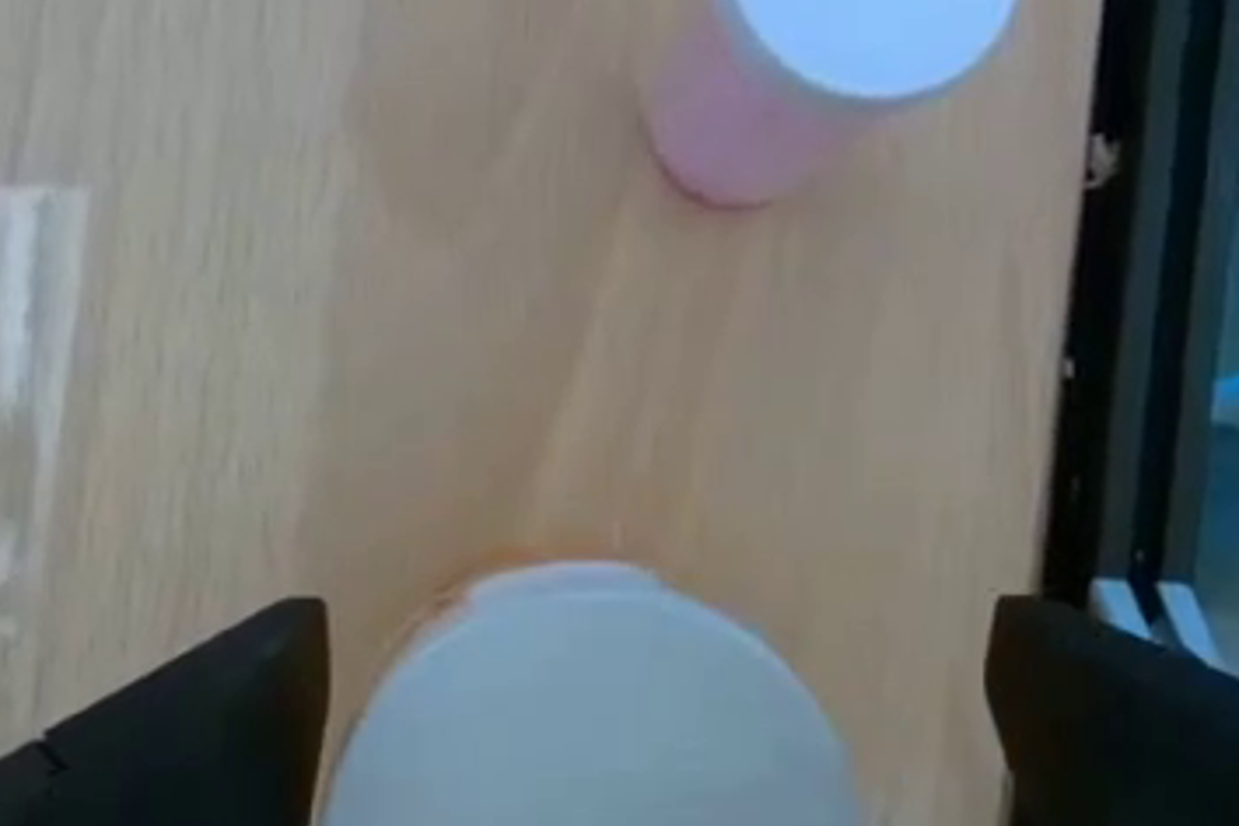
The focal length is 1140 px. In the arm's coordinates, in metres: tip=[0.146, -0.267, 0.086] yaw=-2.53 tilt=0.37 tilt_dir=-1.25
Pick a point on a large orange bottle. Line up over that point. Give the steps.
Large orange bottle: at (589, 817)
Spot straight below the gripper: (650, 656)
Error right in the picture ≈ -0.008 m
Error up in the picture ≈ -0.010 m
Picture right, in the arm's axes = (cos(yaw), sin(yaw)) = (cos(-2.53), sin(-2.53)) = (-0.819, -0.574)
Picture up, in the arm's axes = (-sin(yaw), cos(yaw)) = (0.574, -0.819)
Move = error right × picture right + error up × picture up = -0.008 × (-0.819, -0.574) + (-0.010) × (0.574, -0.819) = (0.001, 0.013) m
Goal = tip + move = (0.146, -0.267) + (0.001, 0.013) = (0.147, -0.254) m
Distance to move = √(0.001² + 0.013²) = 0.013 m
Lined up already (within 0.02 m)? 0.013 < 0.02, so yes
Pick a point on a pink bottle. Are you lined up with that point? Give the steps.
Pink bottle: at (817, 8)
Spot straight below the gripper: (650, 656)
Error right in the picture ≈ 0.012 m
Error up in the picture ≈ 0.057 m
Picture right, in the arm's axes = (cos(yaw), sin(yaw)) = (cos(-2.53), sin(-2.53)) = (-0.819, -0.574)
Picture up, in the arm's axes = (-sin(yaw), cos(yaw)) = (0.574, -0.819)
Move = error right × picture right + error up × picture up = 0.012 × (-0.819, -0.574) + 0.057 × (0.574, -0.819) = (0.023, -0.054) m
Goal = tip + move = (0.146, -0.267) + (0.023, -0.054) = (0.169, -0.321) m
Distance to move = √(0.023² + (-0.054)²) = 0.059 m
Lined up (within 0.02 m)? 0.059 ≥ 0.02, so no
